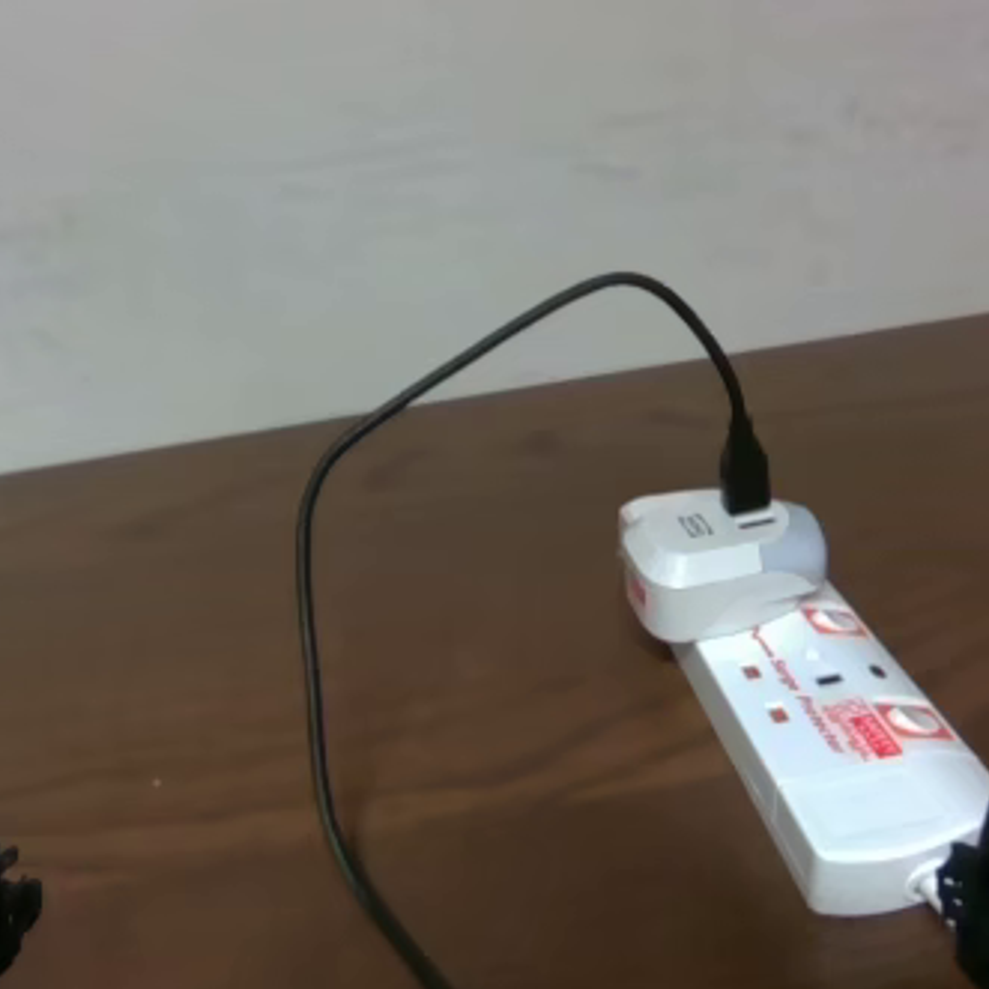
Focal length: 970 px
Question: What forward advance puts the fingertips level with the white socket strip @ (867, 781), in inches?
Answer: 6.1

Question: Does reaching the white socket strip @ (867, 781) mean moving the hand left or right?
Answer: right

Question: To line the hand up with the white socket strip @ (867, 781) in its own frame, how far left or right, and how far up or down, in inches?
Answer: right 4.6; down 4.3

